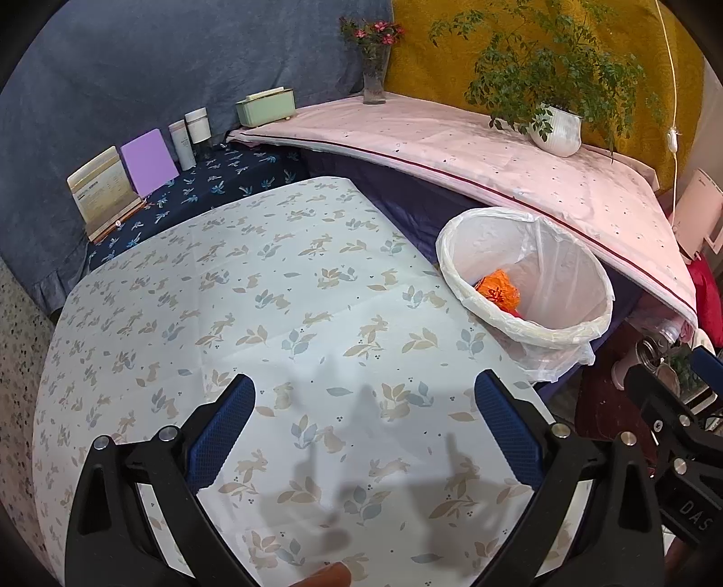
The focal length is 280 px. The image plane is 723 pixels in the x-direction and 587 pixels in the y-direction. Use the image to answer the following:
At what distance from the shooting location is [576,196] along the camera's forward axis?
388 millimetres

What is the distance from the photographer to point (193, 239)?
1.295ft

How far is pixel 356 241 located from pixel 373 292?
94 mm

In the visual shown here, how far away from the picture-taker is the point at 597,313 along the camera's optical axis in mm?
258

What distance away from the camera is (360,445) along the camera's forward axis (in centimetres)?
18.7

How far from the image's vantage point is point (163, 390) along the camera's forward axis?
0.216m

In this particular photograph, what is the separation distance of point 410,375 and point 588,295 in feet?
0.977

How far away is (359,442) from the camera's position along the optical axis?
189 millimetres

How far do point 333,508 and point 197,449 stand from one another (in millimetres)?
144

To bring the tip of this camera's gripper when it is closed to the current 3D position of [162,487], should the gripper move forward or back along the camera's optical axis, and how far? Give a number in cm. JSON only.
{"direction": "back", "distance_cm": 8.9}

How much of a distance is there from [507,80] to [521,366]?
666 mm

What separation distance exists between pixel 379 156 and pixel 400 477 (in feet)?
1.730

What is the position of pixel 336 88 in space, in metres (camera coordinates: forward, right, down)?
(1.018, -0.117, -0.935)

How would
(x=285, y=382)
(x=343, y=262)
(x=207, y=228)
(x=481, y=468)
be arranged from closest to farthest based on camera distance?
(x=481, y=468) → (x=285, y=382) → (x=343, y=262) → (x=207, y=228)

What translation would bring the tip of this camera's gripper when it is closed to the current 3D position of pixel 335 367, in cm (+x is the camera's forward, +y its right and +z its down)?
(10.3, -2.3, 3.0)

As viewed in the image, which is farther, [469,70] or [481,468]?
[469,70]

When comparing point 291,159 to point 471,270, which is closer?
point 471,270

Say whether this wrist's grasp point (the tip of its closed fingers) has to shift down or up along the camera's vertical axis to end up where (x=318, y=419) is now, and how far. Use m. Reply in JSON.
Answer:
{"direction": "down", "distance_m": 0.066}

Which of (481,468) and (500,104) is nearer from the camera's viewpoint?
(481,468)

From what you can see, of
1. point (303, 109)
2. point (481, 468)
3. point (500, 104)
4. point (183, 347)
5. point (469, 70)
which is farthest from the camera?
point (303, 109)

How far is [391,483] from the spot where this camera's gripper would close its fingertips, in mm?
109

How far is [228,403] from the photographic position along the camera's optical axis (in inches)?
3.33

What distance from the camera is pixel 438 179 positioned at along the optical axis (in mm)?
450

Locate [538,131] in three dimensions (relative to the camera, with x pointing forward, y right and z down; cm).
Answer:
(53.3, 46.7, -42.7)

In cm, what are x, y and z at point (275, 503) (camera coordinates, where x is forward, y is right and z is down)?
(15.4, -6.4, 15.6)

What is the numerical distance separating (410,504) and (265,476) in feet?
0.360

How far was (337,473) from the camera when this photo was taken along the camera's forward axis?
17.2 cm
